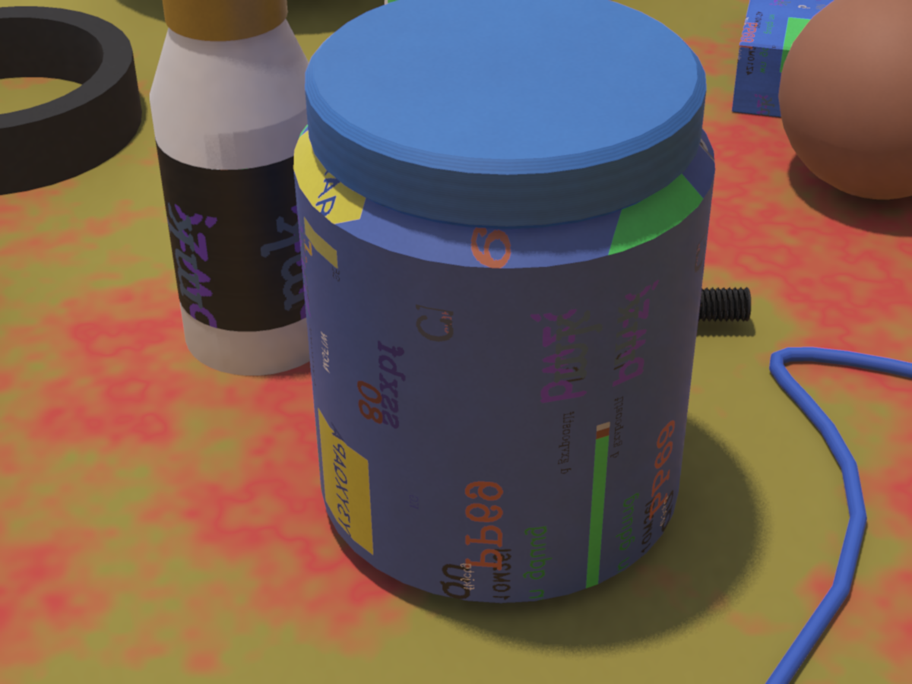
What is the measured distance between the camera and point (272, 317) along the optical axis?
390 millimetres

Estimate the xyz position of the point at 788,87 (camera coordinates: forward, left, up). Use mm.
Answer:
(453, -103, 79)

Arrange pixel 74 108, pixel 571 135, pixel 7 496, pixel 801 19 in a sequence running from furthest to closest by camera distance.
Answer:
pixel 801 19, pixel 74 108, pixel 7 496, pixel 571 135

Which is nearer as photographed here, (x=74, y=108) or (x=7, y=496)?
(x=7, y=496)

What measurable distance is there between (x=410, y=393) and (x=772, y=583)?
0.339 feet

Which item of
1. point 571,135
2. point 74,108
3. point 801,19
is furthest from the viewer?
point 801,19

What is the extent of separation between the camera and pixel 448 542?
316 millimetres

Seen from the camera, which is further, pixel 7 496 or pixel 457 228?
pixel 7 496

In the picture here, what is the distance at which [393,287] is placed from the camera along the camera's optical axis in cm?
28.1

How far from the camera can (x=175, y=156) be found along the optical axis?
365 millimetres

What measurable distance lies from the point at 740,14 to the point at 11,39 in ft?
0.927

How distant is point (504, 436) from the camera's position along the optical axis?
296 mm

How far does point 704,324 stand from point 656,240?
5.64 inches

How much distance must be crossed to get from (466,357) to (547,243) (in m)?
0.029

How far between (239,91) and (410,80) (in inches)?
3.07

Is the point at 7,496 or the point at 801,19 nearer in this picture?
the point at 7,496

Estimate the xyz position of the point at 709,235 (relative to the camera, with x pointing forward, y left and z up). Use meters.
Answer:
(0.456, -0.079, 0.033)

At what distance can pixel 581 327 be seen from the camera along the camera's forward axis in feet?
0.926

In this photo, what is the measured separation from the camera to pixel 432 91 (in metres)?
0.285

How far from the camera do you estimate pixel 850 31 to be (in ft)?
1.428

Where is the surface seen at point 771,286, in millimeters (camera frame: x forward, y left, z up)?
(433, -93, 16)

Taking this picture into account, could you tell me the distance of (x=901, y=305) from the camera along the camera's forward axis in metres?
0.425

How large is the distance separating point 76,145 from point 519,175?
0.260 metres
